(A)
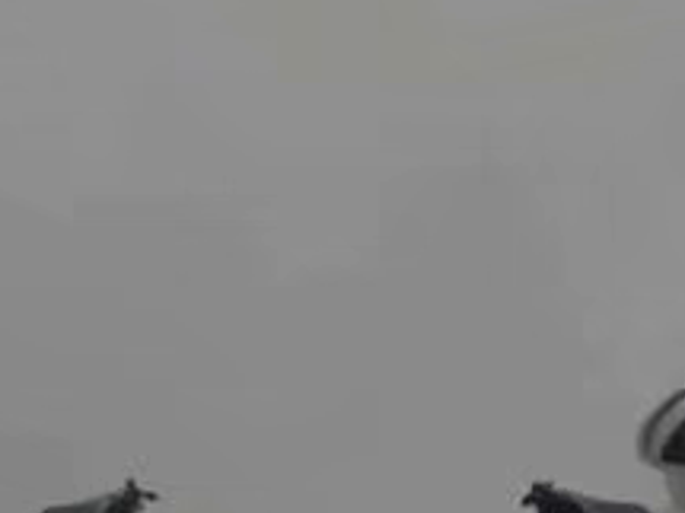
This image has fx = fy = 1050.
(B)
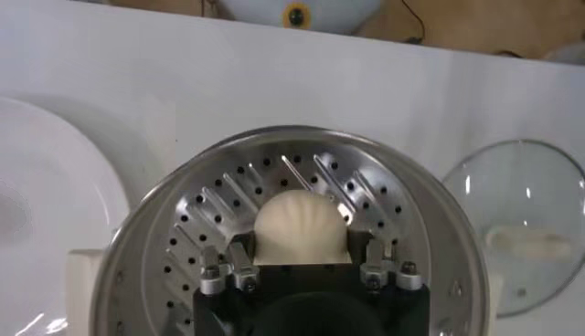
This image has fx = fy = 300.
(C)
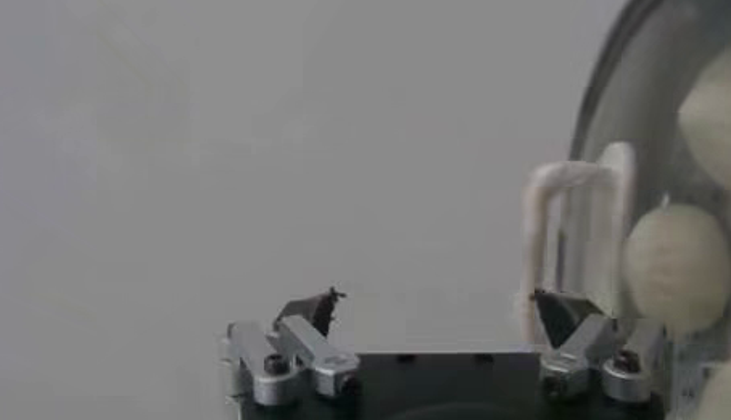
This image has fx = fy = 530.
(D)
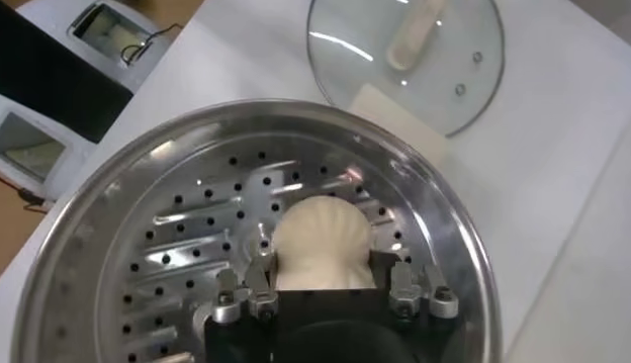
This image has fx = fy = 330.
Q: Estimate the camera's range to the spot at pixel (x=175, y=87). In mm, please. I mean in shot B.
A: It's roughly 395 millimeters from the lens.
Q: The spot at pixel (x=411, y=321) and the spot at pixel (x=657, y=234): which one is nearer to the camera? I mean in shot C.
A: The spot at pixel (x=657, y=234), it seems.
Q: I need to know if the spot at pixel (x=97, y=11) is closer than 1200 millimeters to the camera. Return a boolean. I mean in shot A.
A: True
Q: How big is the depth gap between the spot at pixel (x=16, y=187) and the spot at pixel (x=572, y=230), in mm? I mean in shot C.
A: Just about 157 millimeters.
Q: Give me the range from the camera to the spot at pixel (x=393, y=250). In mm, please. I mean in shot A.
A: I'd say 672 millimeters.
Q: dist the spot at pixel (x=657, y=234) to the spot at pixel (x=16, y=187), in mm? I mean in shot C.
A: Around 537 millimeters, point to point.
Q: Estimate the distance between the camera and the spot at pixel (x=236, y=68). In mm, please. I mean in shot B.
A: 398 millimeters or so.
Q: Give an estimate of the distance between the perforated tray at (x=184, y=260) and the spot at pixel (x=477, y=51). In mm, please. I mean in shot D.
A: About 468 millimeters.
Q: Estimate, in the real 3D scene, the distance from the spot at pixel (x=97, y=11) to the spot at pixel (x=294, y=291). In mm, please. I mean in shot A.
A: Just about 215 millimeters.
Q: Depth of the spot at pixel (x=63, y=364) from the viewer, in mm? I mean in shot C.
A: Maybe 516 millimeters.
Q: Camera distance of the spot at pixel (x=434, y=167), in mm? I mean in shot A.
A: Approximately 676 millimeters.
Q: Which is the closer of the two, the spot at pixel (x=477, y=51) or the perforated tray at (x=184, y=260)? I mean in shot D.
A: Pretty sure it's the perforated tray at (x=184, y=260).
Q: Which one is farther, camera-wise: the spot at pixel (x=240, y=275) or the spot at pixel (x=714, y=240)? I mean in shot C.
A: The spot at pixel (x=240, y=275) is further.
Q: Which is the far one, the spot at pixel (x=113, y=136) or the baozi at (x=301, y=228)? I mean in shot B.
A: It would be the spot at pixel (x=113, y=136).
